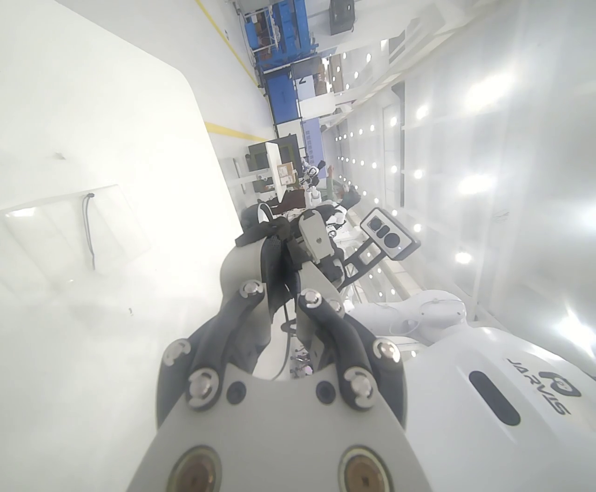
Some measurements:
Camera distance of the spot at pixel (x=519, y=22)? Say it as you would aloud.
Three hundred seven centimetres.
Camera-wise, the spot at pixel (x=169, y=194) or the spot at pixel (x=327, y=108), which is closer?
The spot at pixel (x=169, y=194).
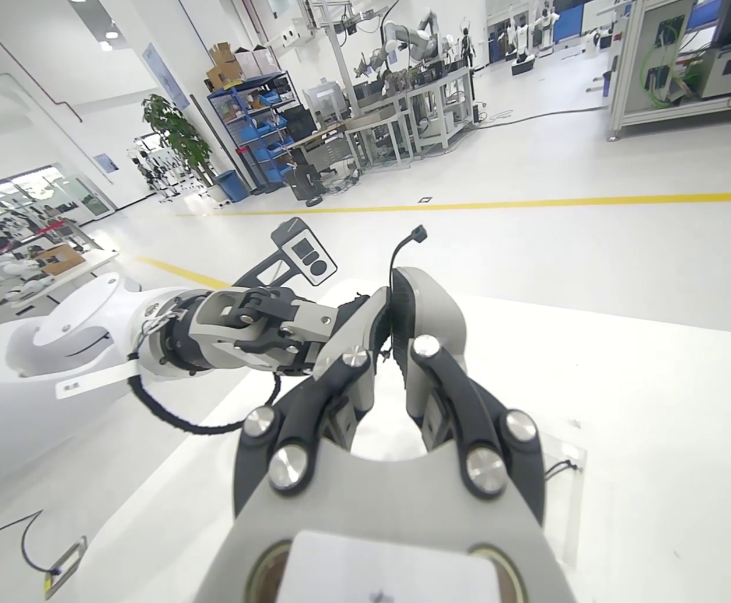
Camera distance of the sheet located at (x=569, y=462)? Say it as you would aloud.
Twenty-six centimetres.
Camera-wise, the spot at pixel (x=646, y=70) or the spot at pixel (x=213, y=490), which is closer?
The spot at pixel (x=213, y=490).
